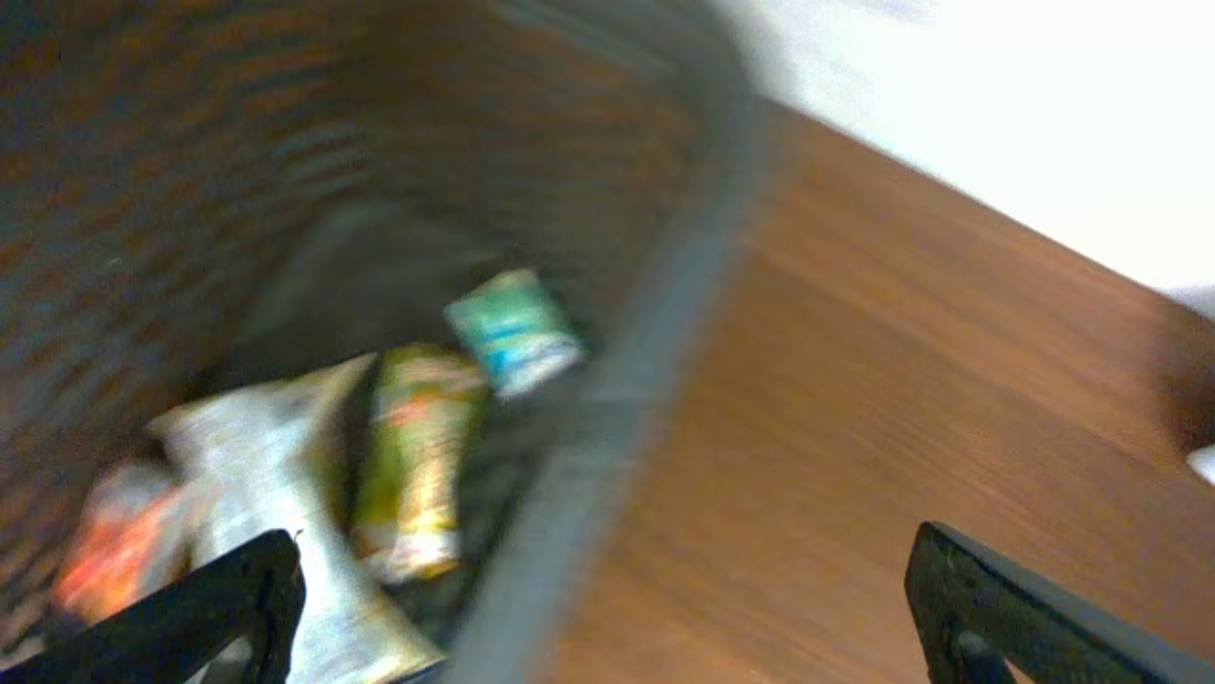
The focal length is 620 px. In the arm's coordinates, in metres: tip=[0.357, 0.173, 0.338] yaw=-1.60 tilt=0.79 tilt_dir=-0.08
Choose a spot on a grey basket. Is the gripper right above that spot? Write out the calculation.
Grey basket: at (293, 162)
Going straight down, the gripper lands at: (577, 556)
Error right in the image ≈ -0.204 m
Error up in the image ≈ 0.253 m
Image right, in the arm's axes = (cos(yaw), sin(yaw)) = (cos(-1.60), sin(-1.60)) = (-0.029, -1.000)
Image up, in the arm's axes = (-sin(yaw), cos(yaw)) = (1.000, -0.029)
Move = error right · image right + error up · image up = -0.204 · (-0.029, -1.000) + 0.253 · (1.000, -0.029) = (0.259, 0.197) m
Goal = tip + move = (0.357, 0.173) + (0.259, 0.197) = (0.616, 0.370) m
Distance to move = √(0.259² + 0.197²) = 0.325 m
Lined up (within 0.02 m)? 0.325 ≥ 0.02, so no
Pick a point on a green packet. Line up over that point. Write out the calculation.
Green packet: at (431, 382)
Going straight down, the gripper lands at: (577, 556)
Error right in the image ≈ -0.093 m
Error up in the image ≈ 0.099 m
Image right, in the arm's axes = (cos(yaw), sin(yaw)) = (cos(-1.60), sin(-1.60)) = (-0.029, -1.000)
Image up, in the arm's axes = (-sin(yaw), cos(yaw)) = (1.000, -0.029)
Move = error right · image right + error up · image up = -0.093 · (-0.029, -1.000) + 0.099 · (1.000, -0.029) = (0.102, 0.090) m
Goal = tip + move = (0.357, 0.173) + (0.102, 0.090) = (0.459, 0.263) m
Distance to move = √(0.102² + 0.090²) = 0.136 m
Lined up already (within 0.02 m)? 0.136 ≥ 0.02, so no
